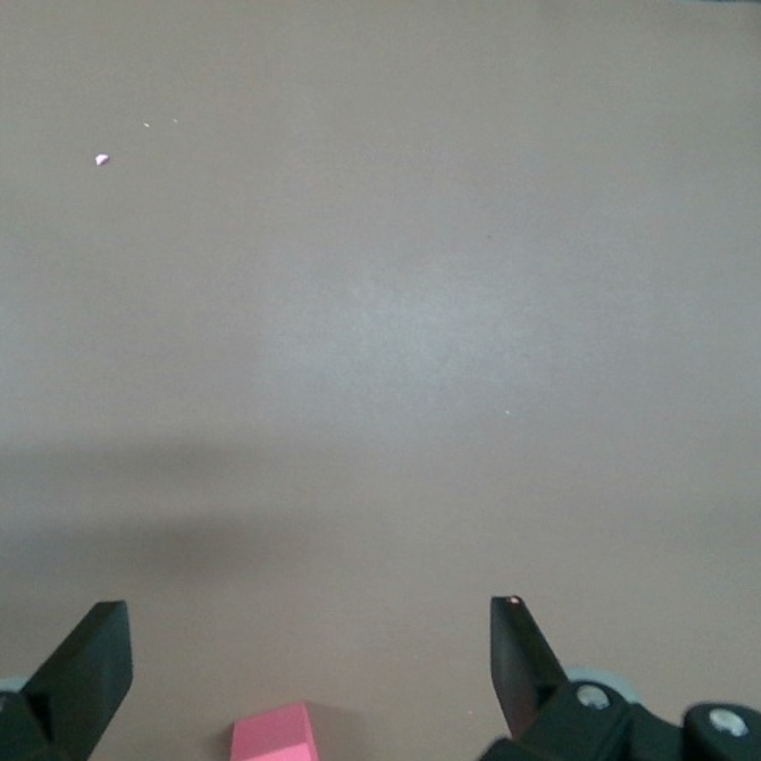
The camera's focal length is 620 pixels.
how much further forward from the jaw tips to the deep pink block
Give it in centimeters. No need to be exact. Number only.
28
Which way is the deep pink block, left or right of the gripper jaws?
left
